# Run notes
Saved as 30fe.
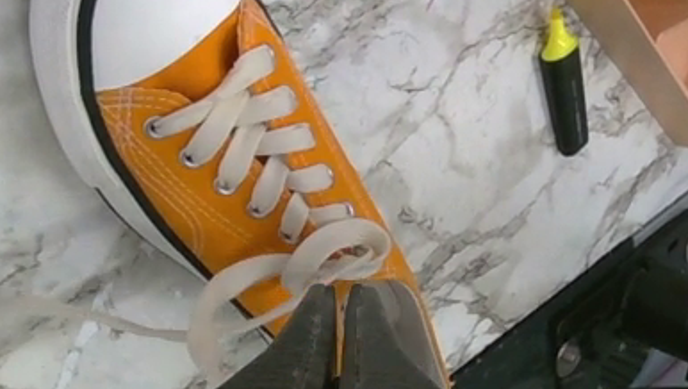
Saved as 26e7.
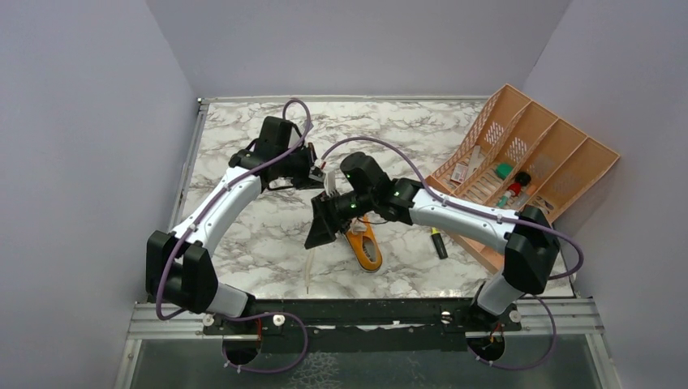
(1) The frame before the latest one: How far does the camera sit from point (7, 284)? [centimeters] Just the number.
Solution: 28.9
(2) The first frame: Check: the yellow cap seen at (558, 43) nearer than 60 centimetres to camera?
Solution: Yes.
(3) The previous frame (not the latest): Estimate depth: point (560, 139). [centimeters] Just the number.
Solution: 48.2
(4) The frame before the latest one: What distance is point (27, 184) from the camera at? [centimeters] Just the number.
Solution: 28.4
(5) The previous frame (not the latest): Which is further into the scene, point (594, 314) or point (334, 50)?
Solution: point (594, 314)
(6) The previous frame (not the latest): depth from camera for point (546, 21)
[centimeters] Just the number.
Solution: 45.0
